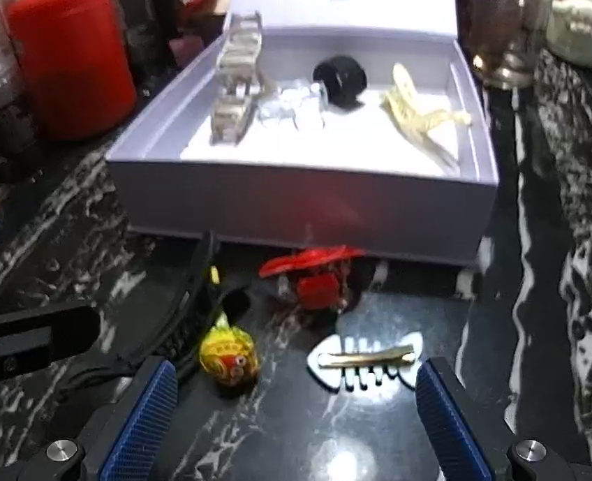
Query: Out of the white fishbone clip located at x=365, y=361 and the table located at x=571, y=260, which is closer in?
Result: white fishbone clip
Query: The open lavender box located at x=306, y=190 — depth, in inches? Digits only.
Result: 9
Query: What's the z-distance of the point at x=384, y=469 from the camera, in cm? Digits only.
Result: 16
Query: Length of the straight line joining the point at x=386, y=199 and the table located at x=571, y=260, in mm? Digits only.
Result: 131
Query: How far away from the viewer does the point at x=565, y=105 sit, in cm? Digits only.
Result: 37
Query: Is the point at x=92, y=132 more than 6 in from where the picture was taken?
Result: Yep
